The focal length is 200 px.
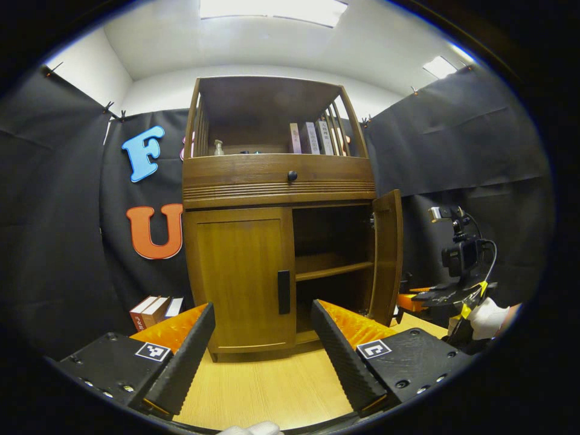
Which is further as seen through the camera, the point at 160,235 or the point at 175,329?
the point at 160,235

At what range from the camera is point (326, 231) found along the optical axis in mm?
874

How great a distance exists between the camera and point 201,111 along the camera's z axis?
1.831 feet

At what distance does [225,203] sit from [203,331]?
36.5 centimetres

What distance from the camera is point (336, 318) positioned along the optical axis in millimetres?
117

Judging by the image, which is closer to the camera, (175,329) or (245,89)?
(175,329)

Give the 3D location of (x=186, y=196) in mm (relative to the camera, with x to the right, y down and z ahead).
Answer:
(-241, -59, 406)

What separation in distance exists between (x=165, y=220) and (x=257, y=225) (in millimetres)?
589

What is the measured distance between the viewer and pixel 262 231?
45.7 cm

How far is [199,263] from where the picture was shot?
16.25 inches

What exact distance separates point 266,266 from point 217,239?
0.14 metres

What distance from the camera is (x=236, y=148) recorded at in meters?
0.81

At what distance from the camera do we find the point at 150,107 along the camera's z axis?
0.89 m

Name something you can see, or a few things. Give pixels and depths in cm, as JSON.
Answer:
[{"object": "wooden shoe cabinet", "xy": [277, 181], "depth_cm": 46.8}, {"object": "small bottle", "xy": [217, 147], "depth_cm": 71.9}, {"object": "shelf", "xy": [331, 272], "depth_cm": 50.4}]

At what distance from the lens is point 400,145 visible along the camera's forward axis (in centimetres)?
100.7

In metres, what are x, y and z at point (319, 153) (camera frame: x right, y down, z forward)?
(0.121, -0.286, 0.719)

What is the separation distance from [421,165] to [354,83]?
122.9 centimetres

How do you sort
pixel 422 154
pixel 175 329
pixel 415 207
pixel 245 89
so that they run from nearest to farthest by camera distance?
pixel 175 329 < pixel 245 89 < pixel 422 154 < pixel 415 207
